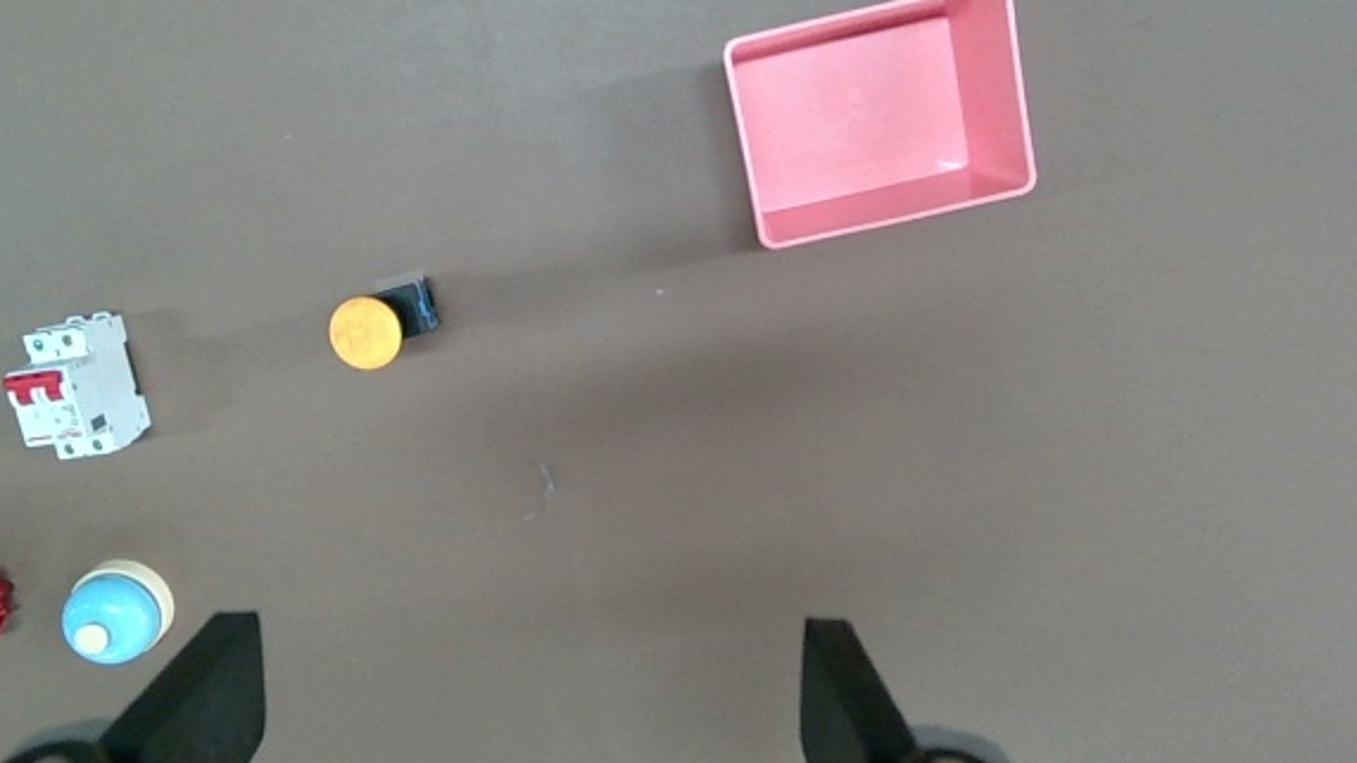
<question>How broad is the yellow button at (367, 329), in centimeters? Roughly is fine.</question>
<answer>Around 4 cm, I'd say.</answer>
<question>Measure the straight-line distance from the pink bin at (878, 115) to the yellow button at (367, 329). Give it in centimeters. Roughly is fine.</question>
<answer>Close to 31 cm.</answer>
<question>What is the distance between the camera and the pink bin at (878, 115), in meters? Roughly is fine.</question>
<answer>Roughly 0.53 m.</answer>
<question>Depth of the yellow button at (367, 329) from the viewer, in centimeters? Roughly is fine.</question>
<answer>Close to 48 cm.</answer>
